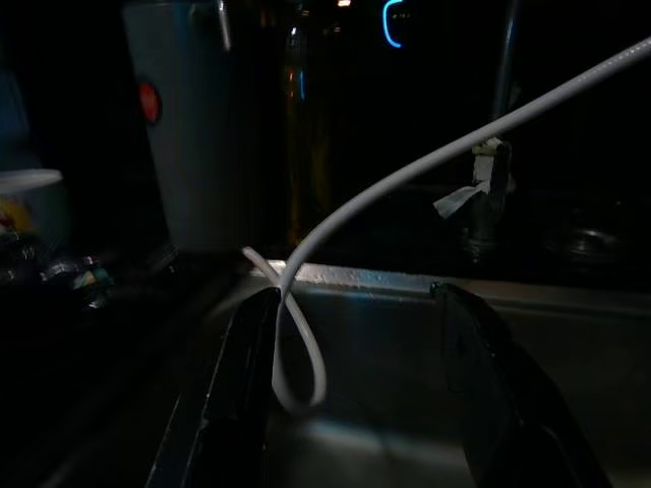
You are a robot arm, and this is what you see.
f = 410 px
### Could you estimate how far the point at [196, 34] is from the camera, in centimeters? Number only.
36.2

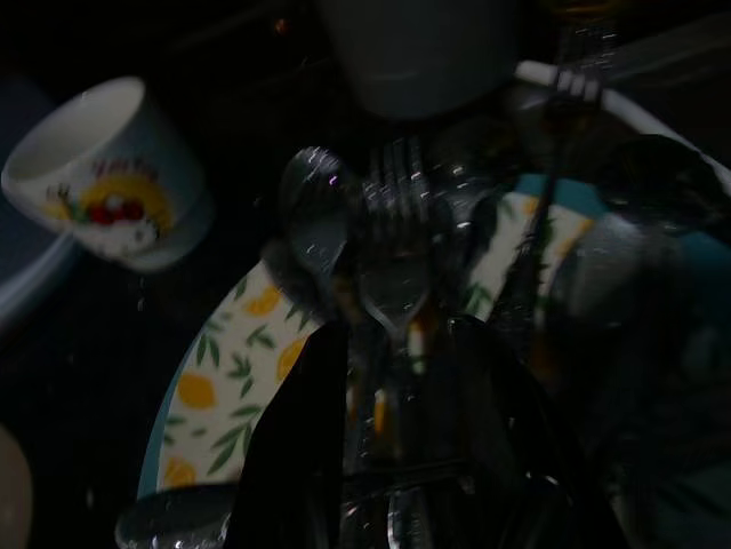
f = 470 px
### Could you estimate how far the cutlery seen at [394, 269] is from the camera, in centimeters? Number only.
16.6

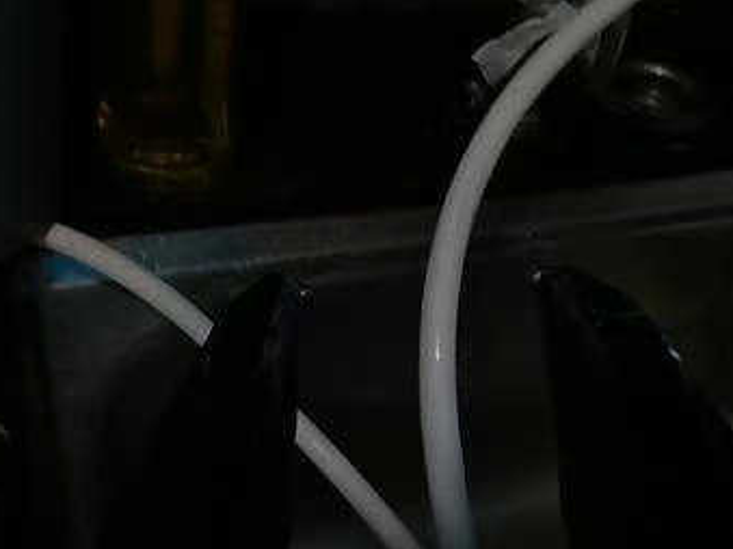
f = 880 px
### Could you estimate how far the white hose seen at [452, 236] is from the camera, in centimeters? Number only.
27.9

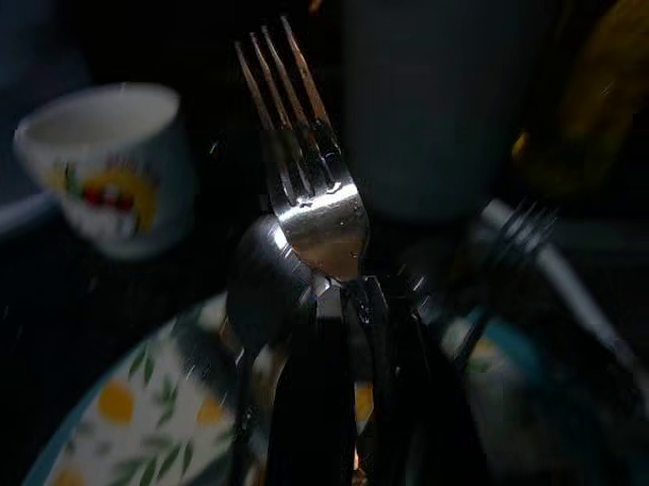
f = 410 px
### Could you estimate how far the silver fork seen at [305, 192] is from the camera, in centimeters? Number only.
12.5

